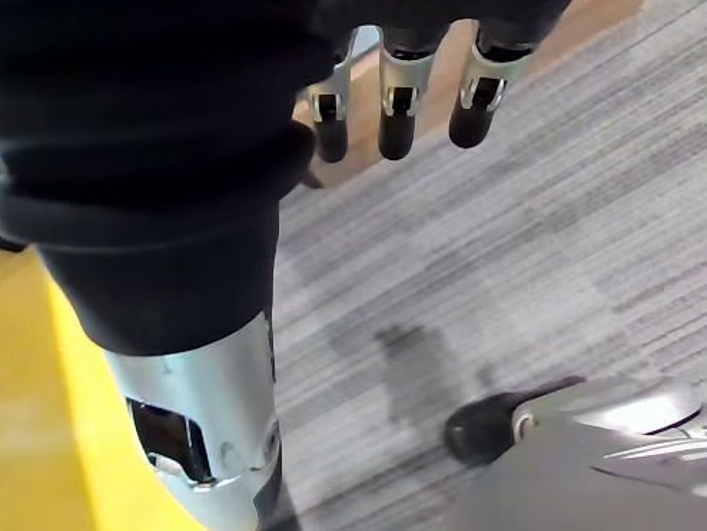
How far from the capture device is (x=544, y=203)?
1.958ft

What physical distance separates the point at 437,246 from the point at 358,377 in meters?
0.213

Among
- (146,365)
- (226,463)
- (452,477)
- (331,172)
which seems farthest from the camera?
(331,172)

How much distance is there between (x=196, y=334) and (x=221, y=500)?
52 millimetres

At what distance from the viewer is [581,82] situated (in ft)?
2.031

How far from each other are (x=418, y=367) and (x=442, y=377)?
0.109 ft

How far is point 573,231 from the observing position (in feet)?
1.901

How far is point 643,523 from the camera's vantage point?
147mm

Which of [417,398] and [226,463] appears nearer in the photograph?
[226,463]

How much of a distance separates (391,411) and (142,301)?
570 millimetres

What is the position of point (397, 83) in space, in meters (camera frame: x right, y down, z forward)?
(0.015, -0.065, 0.154)

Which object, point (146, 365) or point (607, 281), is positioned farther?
point (607, 281)

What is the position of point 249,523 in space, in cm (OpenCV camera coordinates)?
(-2.5, 6.2, 10.7)

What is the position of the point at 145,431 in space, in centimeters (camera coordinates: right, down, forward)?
(-4.1, 3.2, 8.5)

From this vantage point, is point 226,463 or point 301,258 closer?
point 226,463

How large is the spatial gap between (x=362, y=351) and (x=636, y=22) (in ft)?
1.960

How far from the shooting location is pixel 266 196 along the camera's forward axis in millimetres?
56

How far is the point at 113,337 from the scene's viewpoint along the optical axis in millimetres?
65

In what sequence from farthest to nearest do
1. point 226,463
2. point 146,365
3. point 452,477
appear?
point 452,477
point 226,463
point 146,365

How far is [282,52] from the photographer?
0.161 ft

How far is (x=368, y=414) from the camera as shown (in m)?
0.599

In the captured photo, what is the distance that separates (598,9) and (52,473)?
34.87 inches

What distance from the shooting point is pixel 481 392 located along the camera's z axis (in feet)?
1.860
